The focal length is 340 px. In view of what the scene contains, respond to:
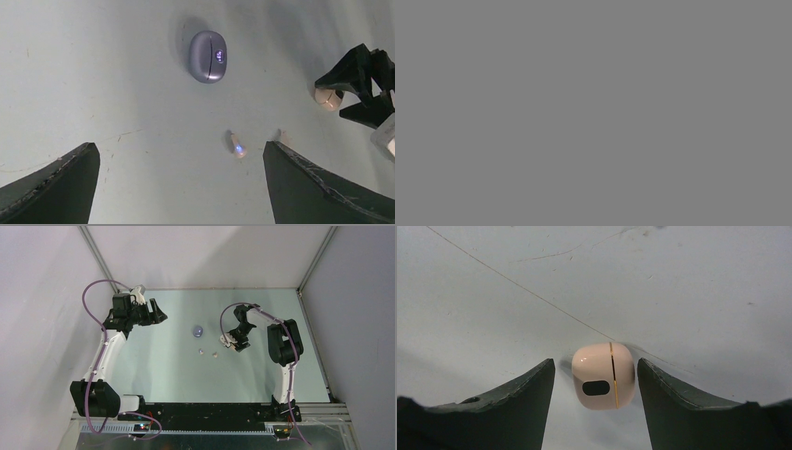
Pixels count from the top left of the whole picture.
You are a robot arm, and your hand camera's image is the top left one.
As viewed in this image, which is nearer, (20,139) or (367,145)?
(20,139)

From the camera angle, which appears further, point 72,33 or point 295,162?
point 72,33

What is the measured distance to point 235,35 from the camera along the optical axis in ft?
1.464

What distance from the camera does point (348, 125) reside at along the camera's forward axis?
0.542m

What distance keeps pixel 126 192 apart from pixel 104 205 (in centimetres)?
2.7

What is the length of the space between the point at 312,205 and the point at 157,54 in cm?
32.0

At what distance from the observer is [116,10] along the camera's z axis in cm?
37.0

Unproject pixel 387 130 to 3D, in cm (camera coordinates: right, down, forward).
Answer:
(20.2, 1.9, 36.3)

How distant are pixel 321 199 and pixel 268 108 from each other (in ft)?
1.256

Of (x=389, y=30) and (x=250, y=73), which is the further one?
(x=389, y=30)

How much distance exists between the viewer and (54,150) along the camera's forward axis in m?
0.331

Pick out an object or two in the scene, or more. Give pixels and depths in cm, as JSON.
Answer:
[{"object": "purple case", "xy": [208, 57], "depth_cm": 39.6}]

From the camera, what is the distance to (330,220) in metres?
0.084

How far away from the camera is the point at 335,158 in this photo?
1.718 ft

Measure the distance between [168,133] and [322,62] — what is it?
0.917 ft

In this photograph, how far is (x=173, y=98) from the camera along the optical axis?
0.397 meters

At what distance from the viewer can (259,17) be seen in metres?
0.468

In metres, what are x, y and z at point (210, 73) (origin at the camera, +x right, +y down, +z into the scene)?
(0.015, -0.045, 0.398)
